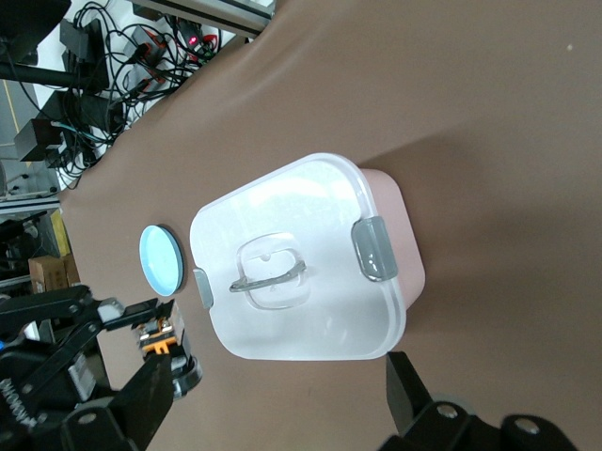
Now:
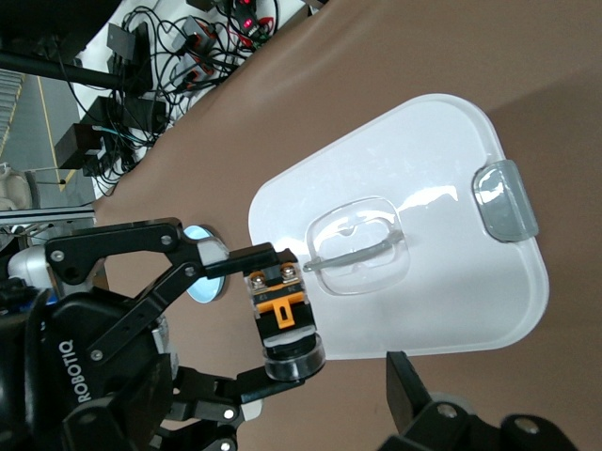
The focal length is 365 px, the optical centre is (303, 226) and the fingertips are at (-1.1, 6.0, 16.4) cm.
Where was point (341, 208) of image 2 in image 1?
[261, 238]
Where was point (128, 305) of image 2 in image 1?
[50, 351]
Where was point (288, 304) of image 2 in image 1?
[166, 345]
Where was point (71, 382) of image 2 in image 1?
[10, 408]
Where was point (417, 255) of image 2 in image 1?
[316, 282]
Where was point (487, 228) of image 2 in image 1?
[362, 269]
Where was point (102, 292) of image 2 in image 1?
[31, 343]
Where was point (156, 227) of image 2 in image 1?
[65, 301]
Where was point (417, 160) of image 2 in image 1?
[313, 207]
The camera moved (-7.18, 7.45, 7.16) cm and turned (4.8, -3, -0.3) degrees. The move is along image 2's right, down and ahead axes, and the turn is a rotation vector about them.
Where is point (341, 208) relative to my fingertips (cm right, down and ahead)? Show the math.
Same point in image 1: (261, 238)
Lens distortion: small
With the camera's turn undone = (261, 238) rotated by (-4.8, 3, 0.3) degrees = (280, 268)
Shift in x = 280 - 341 = -61 px
Pixels from centre = 280 - 303 = -23 px
Depth = (focal length × move right - pixels from centre × move ahead) / shift = (365 × (-7.18) - (-23) × 7.16) / (-61) = (-2620.7 - (-164.68)) / (-61) = -2456.02 / (-61) = 40.3 cm
Right of the camera ≈ 4.3 cm
Down from the camera ≈ -2.1 cm
Offset = (right, down, depth) - fingertips = (4.3, -2.1, 40.3) - (-1.1, 6.0, 16.4) = (5.4, -8.1, 23.9) cm
Is that point where the fingertips would close? no
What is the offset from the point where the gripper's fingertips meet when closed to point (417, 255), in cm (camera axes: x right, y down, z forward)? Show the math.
Same point in image 1: (316, 282)
Lens distortion: small
With the camera's turn undone = (316, 282) rotated by (-4.8, 3, 0.3) degrees = (335, 314)
Shift in x = 335 - 417 = -82 px
Pixels from centre = 335 - 303 = 32 px
Depth = (focal length × move right - pixels from centre × move ahead) / shift = (365 × (-7.18) - 32 × 7.16) / (-82) = (-2620.7 - 229.12) / (-82) = -2849.82 / (-82) = 34.8 cm
Right of the camera = (x - centre x) × depth / focal length = (417 - 303) × 34.8 / 365 = 10.9 cm
Down from the camera = (y - centre y) × depth / focal length = (255 - 226) × 34.8 / 365 = 2.8 cm
Offset = (right, down, depth) - fingertips = (10.9, 2.8, 34.8) - (-1.1, 6.0, 16.4) = (12.0, -3.2, 18.4) cm
Is that point where the fingertips would close? no
